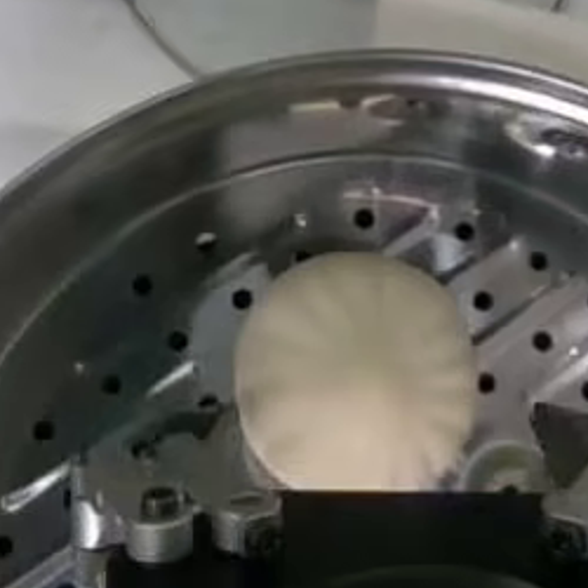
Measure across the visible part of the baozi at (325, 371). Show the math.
Actual size ≈ 7.0 cm
Edges: (234, 371), (476, 371)
Size in the image = 476 - 234 = 242 px
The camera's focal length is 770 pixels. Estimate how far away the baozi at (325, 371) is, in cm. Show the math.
Depth = focal length × actual size / size in the image = 770 × 7.0 / 242 = 22.3 cm
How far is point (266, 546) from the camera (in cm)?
14.5
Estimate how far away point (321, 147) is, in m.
0.252
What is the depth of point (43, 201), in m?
0.188
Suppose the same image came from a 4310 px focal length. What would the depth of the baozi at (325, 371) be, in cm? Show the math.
Depth = focal length × actual size / size in the image = 4310 × 7.0 / 242 = 124.7 cm
